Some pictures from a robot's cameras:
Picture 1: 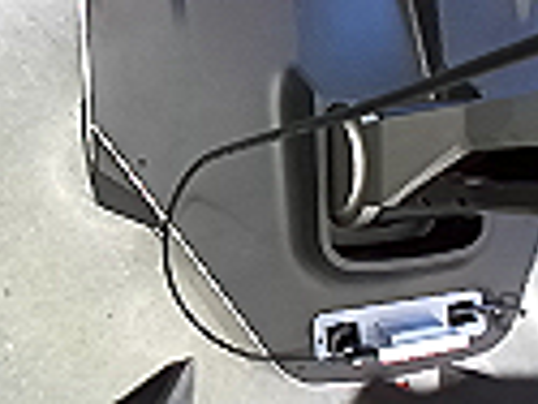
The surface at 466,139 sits 267 millimeters from the camera.
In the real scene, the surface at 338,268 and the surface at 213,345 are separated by 385 millimeters, point to point.
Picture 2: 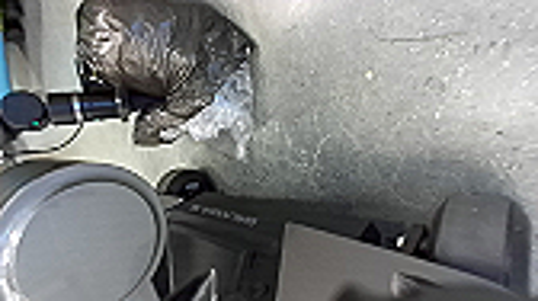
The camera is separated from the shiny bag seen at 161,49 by 456 millimeters.
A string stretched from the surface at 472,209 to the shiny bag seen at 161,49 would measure 462 millimeters.
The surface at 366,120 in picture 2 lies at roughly 403 millimeters from the camera.
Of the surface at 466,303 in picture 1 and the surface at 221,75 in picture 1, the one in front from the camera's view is the surface at 221,75 in picture 1.
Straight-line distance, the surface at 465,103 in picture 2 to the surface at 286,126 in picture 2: 258 millimeters.
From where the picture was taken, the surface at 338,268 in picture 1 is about 415 millimeters away.
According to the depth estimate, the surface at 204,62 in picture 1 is 412 millimeters from the camera.
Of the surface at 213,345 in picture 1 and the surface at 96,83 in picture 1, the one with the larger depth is the surface at 213,345 in picture 1.
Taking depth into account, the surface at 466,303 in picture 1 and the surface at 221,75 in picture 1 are 401 millimeters apart.
